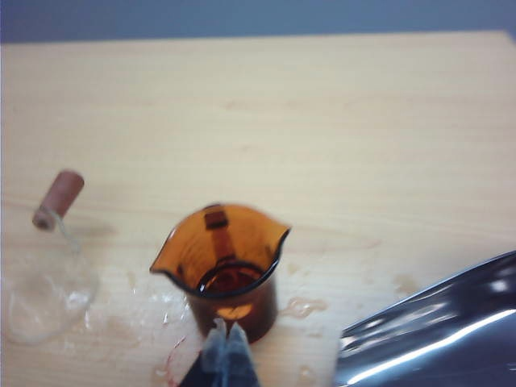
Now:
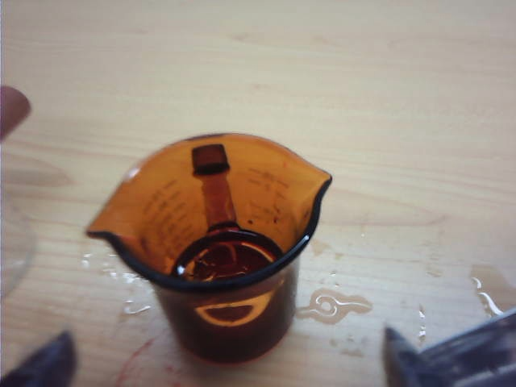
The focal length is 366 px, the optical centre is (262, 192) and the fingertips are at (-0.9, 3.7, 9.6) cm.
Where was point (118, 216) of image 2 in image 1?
[166, 258]
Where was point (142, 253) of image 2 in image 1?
[180, 279]
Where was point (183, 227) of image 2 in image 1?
[201, 261]
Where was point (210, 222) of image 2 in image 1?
[217, 257]
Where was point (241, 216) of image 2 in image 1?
[237, 252]
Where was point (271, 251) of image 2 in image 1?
[257, 273]
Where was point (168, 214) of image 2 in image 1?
[192, 254]
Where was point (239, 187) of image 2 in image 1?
[235, 235]
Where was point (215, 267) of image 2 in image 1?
[223, 285]
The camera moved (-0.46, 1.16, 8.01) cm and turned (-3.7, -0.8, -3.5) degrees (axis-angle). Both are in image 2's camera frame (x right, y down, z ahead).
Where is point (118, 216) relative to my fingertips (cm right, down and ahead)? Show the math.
Match in image 1: (166, 258)
Lens distortion: small
Without the rotation = (166, 258) rotated by (3.7, 0.8, 3.5) degrees = (169, 228)
Disparity in x = 169 − 118 = 51 px
Pixels from centre = 169 − 262 = -93 px
Depth = (focal length × move right − pixels from centre × move ahead) / disparity = (366 × (-0.46) − (-93) × 8.01) / 51 = (-168.36 − (-744.93)) / 51 = 576.57 / 51 = 11.3 cm
Right of the camera = (x − centre x) × depth / focal length = (118 − 262) × 11.3 / 366 = -4.4 cm
Down from the camera = (y − centre y) × depth / focal length = (216 − 192) × 11.3 / 366 = 0.7 cm
From the fingertips = (right, down, depth) − fingertips = (-4.4, 0.7, 11.3) − (-0.9, 3.7, 9.6) = (-3.5, -3.0, 1.7) cm
Between the fingers? no
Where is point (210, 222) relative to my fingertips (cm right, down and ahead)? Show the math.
Match in image 1: (217, 257)
Lens distortion: small, but the parallax is too slight for a reliable depth
Depth ≈ 14.6 cm
Right of the camera = (x − centre x) × depth / focal length = (210 − 262) × 14.6 / 366 = -2.1 cm
Down from the camera = (y − centre y) × depth / focal length = (222 − 192) × 14.6 / 366 = 1.2 cm
From the fingertips = (right, down, depth) − fingertips = (-2.1, 1.2, 14.6) − (-0.9, 3.7, 9.6) = (-1.2, -2.5, 5.0) cm
Between the fingers? no
